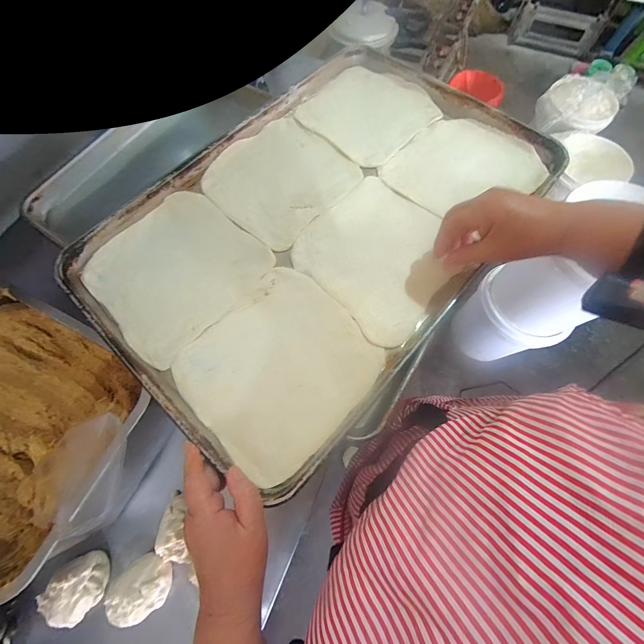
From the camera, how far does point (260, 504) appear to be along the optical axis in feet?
0.867

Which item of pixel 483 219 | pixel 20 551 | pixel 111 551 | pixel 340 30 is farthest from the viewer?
pixel 340 30

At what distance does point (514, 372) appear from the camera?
133.9 centimetres

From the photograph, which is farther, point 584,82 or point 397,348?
point 584,82

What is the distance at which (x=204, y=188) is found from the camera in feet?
1.397

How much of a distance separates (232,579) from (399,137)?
56.7 cm

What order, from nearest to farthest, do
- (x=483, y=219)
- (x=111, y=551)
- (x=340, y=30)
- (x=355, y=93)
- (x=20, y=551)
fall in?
(x=483, y=219), (x=20, y=551), (x=111, y=551), (x=355, y=93), (x=340, y=30)

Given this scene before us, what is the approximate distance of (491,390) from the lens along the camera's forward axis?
115.8 cm

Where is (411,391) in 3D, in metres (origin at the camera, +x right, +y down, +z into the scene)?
(0.403, 0.312, 1.323)

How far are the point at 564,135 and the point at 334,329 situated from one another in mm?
1633

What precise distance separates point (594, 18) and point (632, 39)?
9.75 inches

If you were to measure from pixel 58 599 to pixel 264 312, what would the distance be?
436 millimetres

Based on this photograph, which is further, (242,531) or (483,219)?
(483,219)

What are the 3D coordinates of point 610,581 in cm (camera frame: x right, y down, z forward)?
(14.9, 13.4, 15.2)

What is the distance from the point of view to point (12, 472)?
0.371 metres

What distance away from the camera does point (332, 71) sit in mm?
500

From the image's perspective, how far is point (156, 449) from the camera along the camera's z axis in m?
0.443

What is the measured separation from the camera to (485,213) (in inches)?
11.17

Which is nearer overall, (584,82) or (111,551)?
(111,551)

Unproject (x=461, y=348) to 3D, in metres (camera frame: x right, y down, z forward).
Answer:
(0.582, 0.110, 1.230)

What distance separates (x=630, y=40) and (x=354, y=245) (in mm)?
2680

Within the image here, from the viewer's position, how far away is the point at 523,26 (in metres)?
1.865

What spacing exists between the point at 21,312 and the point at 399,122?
2.088ft
